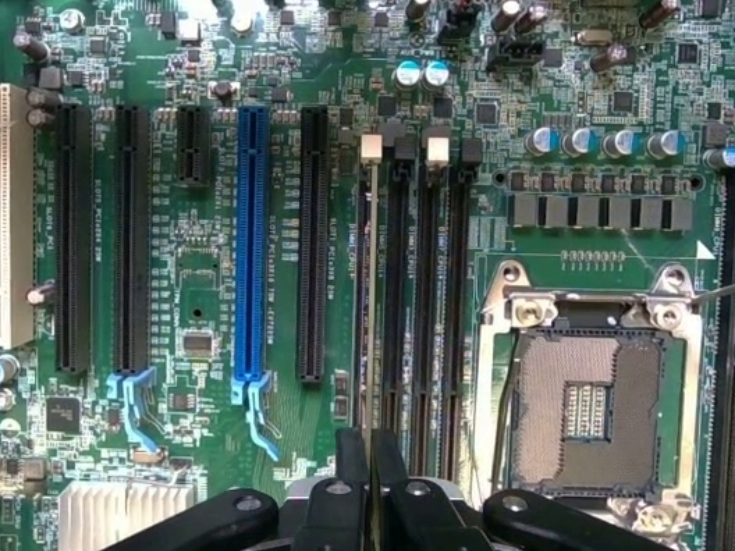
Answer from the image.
The ram located at (368, 305) is at a depth of 0.185 metres.
The estimated width of the bare CPU socket located at (588, 409) is 0.049 metres.
